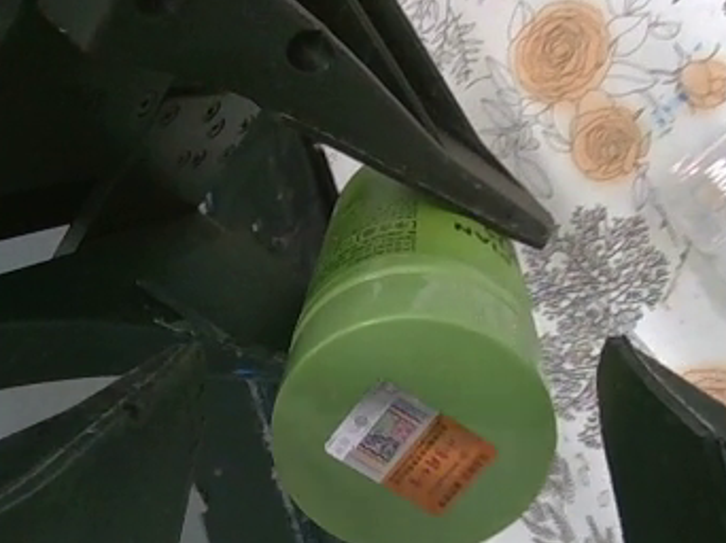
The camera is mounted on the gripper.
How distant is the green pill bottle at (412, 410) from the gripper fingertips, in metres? 0.012 metres
